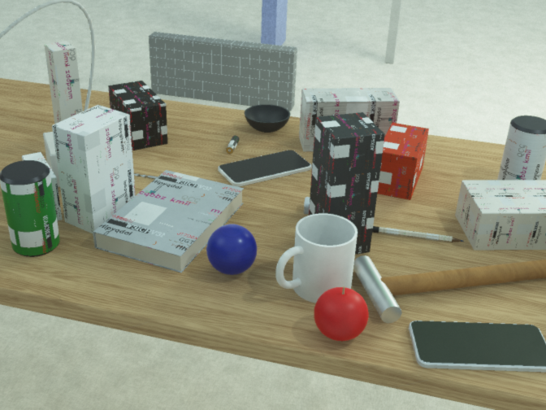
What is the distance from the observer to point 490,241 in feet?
3.361

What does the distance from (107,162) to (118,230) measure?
100 mm

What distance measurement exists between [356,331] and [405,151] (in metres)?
0.397

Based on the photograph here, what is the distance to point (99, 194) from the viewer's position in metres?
1.010

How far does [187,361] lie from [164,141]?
2.350 ft

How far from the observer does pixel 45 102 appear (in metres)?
1.443

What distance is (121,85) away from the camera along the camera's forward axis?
4.349 ft

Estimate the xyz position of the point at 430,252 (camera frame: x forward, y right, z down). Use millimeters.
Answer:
(1022, 227, 69)

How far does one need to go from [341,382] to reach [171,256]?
3.047 feet

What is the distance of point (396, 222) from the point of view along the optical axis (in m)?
1.090

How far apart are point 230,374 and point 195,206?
2.682ft

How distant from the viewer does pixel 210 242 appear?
3.056 feet

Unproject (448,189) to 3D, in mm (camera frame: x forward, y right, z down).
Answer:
(1186, 293, -26)

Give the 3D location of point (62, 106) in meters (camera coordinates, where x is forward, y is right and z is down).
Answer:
(1.243, -0.375, -0.176)

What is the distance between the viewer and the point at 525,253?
40.53 inches

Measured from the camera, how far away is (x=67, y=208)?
1.038m

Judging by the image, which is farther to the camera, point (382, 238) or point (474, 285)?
point (382, 238)

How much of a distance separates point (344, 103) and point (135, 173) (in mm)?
385

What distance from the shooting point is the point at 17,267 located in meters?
0.955
